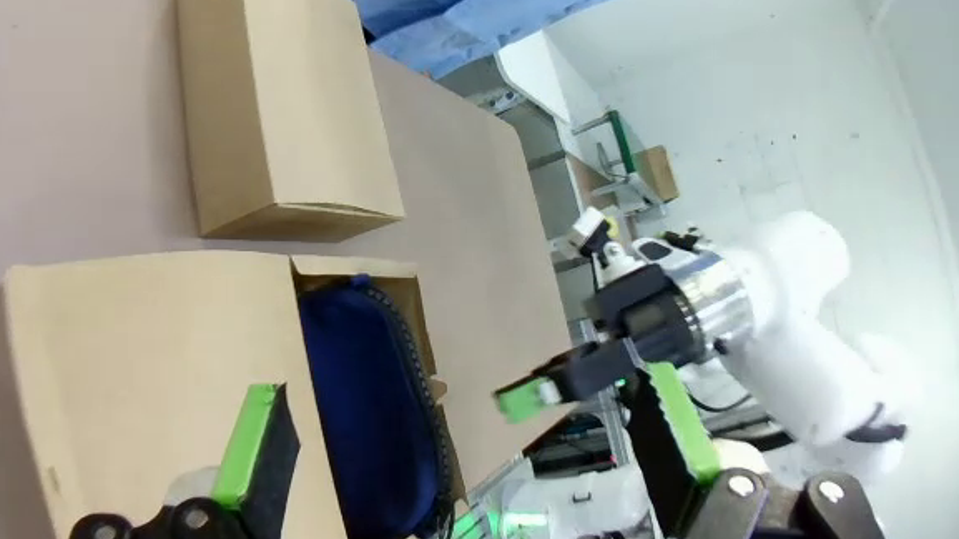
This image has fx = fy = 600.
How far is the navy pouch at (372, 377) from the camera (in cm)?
47.4
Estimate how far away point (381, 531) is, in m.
0.432
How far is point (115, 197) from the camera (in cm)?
39.1
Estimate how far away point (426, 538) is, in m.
0.439
